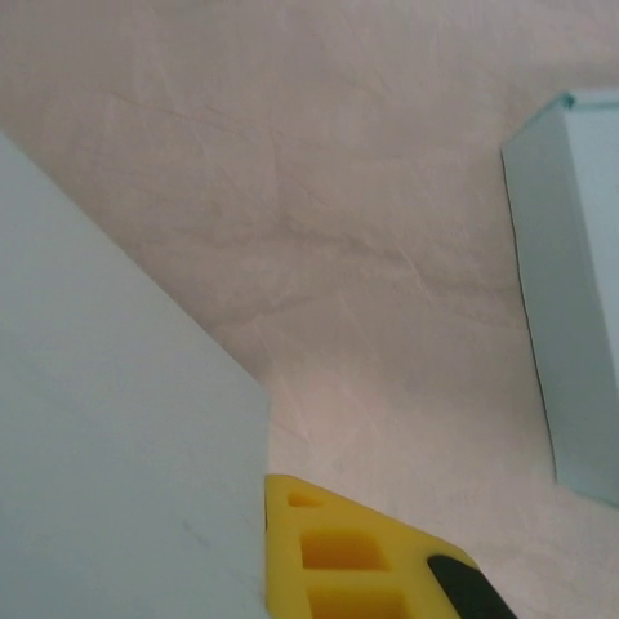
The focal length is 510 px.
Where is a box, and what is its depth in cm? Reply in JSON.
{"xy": [586, 167], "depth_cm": 18.4}
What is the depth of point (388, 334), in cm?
21.3
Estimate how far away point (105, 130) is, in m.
0.215
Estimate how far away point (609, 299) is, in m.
0.178
